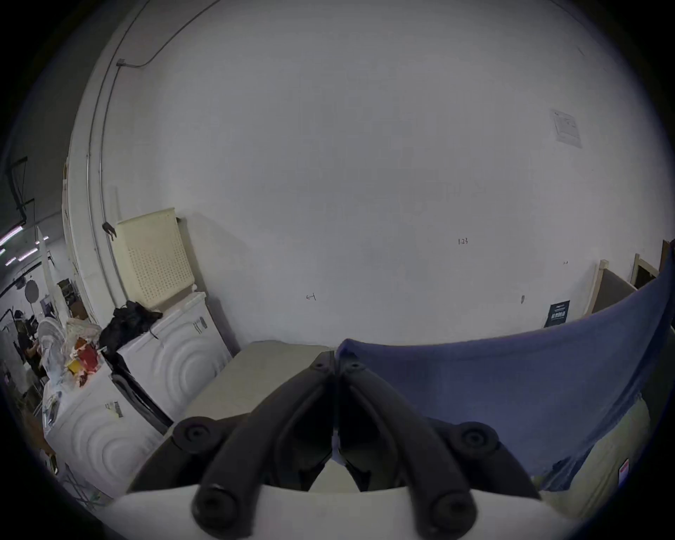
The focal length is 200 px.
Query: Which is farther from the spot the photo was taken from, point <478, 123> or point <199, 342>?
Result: point <199, 342>
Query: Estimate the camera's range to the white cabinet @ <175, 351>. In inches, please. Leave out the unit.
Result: 26.8
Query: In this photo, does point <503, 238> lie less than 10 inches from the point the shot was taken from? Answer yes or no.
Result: no
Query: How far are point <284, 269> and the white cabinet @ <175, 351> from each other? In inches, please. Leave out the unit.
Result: 26.4
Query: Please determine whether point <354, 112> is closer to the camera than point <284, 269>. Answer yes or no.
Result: yes
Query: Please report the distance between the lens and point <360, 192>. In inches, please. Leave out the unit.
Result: 26.4
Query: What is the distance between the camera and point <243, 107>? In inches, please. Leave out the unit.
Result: 24.6
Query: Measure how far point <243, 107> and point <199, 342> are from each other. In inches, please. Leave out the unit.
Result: 45.8
